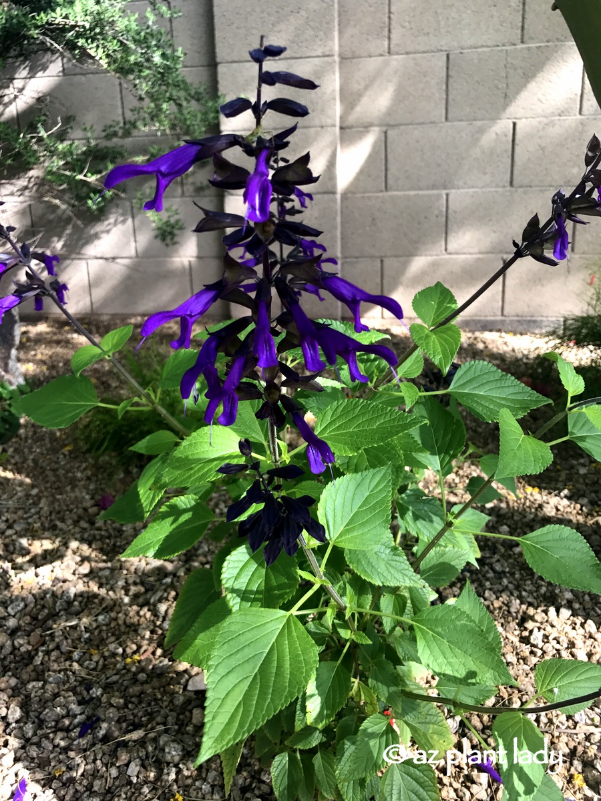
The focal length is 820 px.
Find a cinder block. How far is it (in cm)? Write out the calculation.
Position in the image: (514, 83)
Edges: (449, 88), (580, 77)
Size in pixels = sqrt((580 - 449)^2 + (88 - 77)^2) = 131 px
Physical size: about 39.5 cm
Depth = focal length * physical size / size in pixels = 820 * 39.5 / 131 = 247.3 cm
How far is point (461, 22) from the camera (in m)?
2.417
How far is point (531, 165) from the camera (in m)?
2.552
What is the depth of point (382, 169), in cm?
262.9
